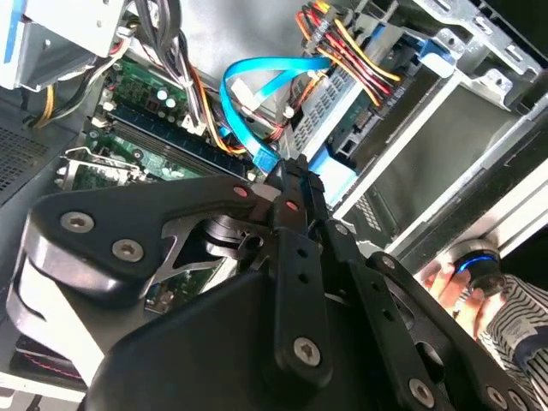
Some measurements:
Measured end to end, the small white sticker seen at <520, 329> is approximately 60 mm.
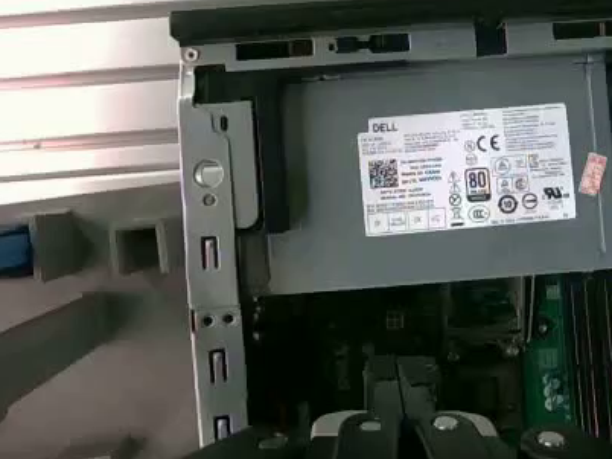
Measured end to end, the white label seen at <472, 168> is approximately 77 mm.
